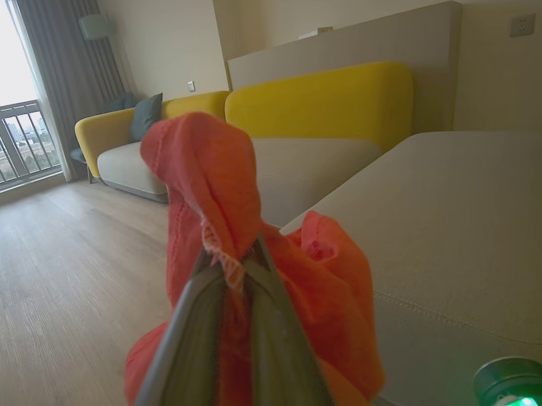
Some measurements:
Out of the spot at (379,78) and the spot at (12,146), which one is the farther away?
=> the spot at (12,146)
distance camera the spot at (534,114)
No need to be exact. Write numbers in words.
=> one hundred forty-four centimetres
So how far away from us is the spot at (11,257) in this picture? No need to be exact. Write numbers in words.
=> one hundred forty-six centimetres
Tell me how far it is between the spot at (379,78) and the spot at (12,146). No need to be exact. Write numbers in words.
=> three hundred thirty-nine centimetres
